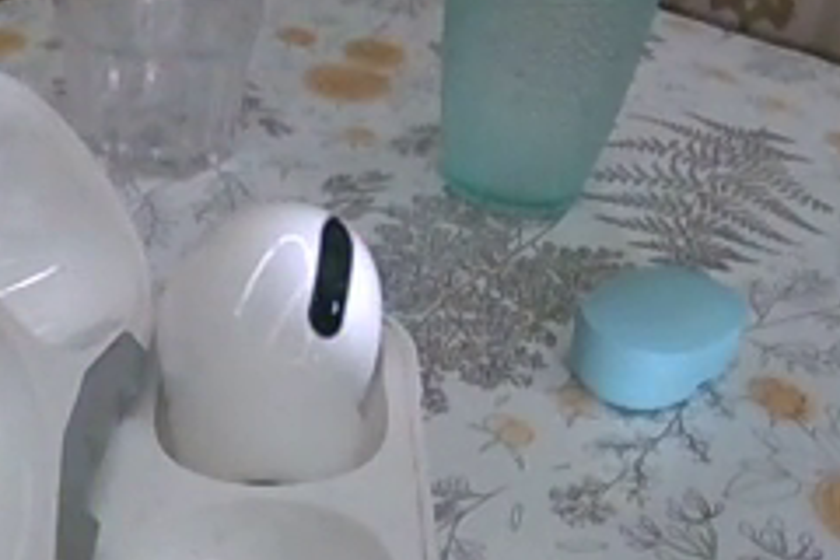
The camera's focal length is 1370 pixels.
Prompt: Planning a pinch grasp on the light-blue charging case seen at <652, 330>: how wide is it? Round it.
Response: 5 centimeters

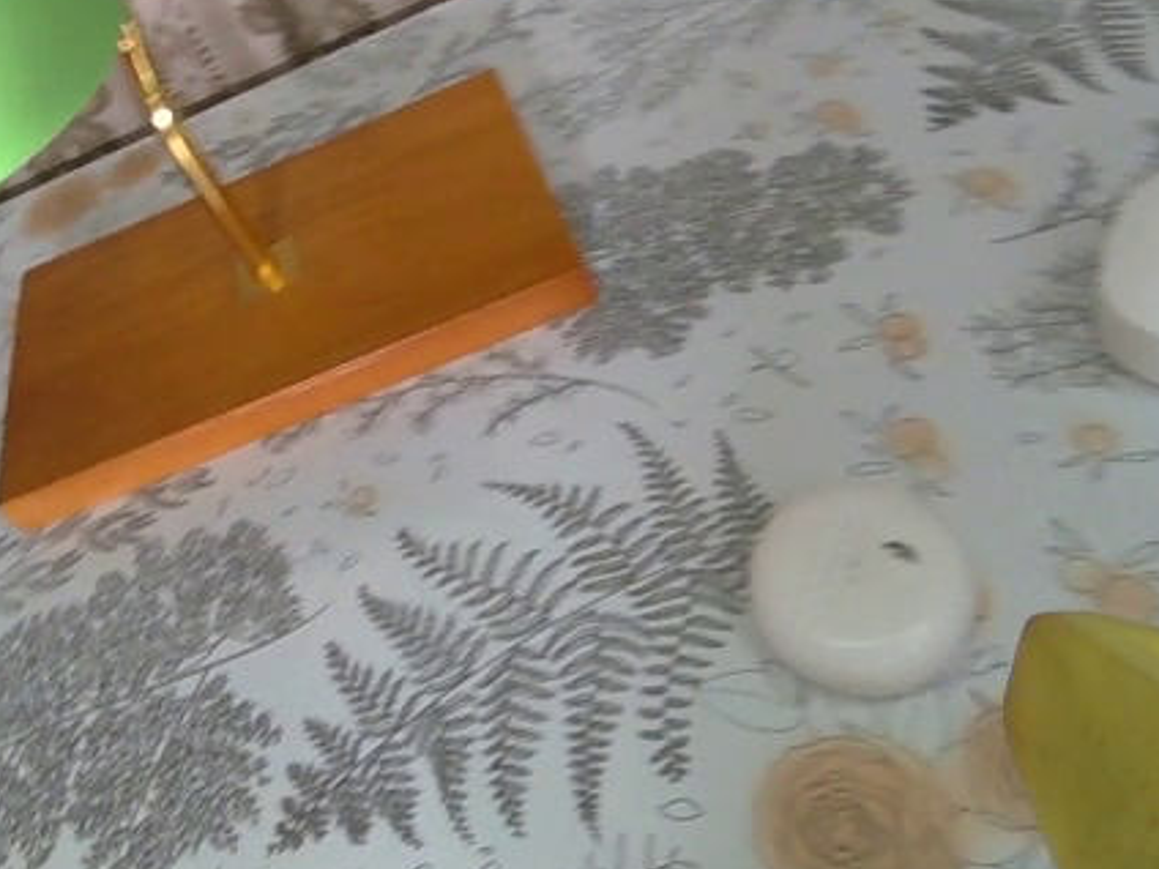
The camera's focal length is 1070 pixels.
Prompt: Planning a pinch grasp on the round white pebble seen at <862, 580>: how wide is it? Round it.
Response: 5 centimeters

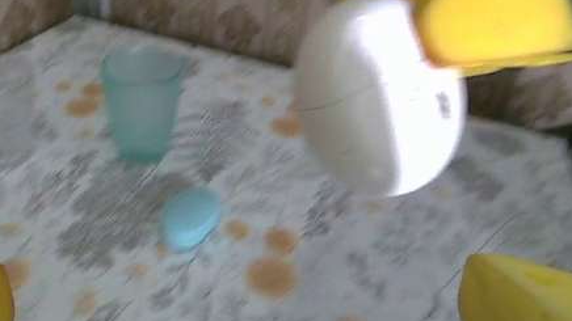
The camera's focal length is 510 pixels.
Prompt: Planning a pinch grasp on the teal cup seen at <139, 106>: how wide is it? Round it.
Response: 7 centimeters

